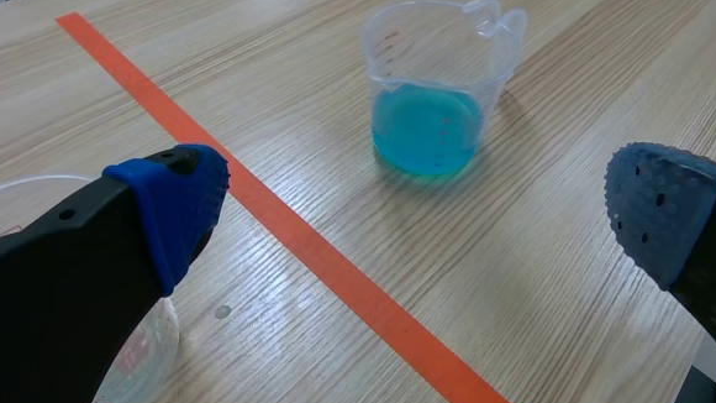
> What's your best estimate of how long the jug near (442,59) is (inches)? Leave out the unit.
4.4
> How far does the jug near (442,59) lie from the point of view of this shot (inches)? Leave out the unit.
13.6
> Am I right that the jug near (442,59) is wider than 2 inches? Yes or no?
yes
